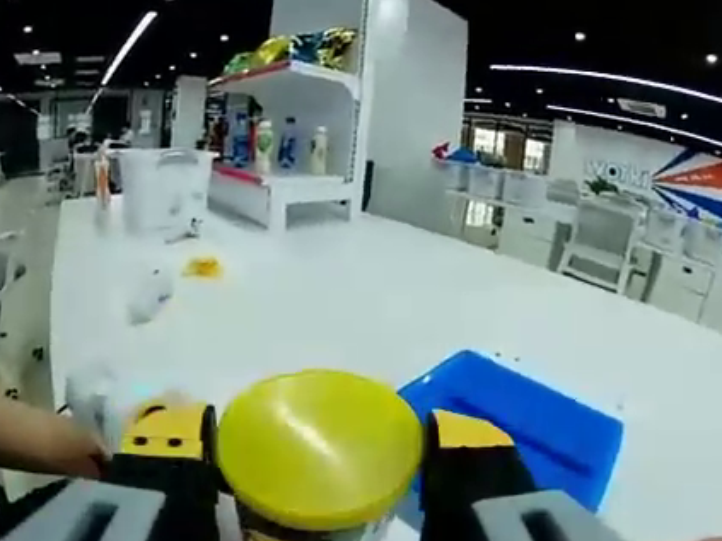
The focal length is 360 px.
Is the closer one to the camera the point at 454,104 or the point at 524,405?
the point at 524,405

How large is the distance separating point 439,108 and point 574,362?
3132 millimetres

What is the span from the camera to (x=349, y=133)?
4.023ft

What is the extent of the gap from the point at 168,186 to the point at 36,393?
1.111 metres

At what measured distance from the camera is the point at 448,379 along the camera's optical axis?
0.403 metres

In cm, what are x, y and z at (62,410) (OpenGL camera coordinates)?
(-32.8, -17.2, -27.9)

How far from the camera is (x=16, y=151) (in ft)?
13.155

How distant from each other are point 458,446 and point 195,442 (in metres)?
0.068

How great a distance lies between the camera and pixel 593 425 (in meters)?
0.307

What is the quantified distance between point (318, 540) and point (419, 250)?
3.409 feet

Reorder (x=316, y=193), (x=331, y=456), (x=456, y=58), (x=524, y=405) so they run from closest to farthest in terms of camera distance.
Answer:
(x=331, y=456) → (x=524, y=405) → (x=316, y=193) → (x=456, y=58)

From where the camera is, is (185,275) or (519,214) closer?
(185,275)

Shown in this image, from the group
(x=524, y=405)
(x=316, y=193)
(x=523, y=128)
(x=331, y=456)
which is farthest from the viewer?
(x=523, y=128)

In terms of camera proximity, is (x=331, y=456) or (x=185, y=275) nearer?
(x=331, y=456)

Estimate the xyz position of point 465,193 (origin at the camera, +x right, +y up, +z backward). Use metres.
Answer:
(0.827, 0.586, -2.702)

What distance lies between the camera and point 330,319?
2.029 ft

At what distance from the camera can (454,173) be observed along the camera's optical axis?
271.6cm

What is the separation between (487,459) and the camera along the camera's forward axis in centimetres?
7.9

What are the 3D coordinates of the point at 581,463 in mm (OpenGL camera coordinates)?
(254, -222, -308)

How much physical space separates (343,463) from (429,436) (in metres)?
0.027

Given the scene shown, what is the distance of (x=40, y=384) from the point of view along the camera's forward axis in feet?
3.399

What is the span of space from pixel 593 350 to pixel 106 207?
5.295 ft

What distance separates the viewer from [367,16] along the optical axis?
41.99 inches
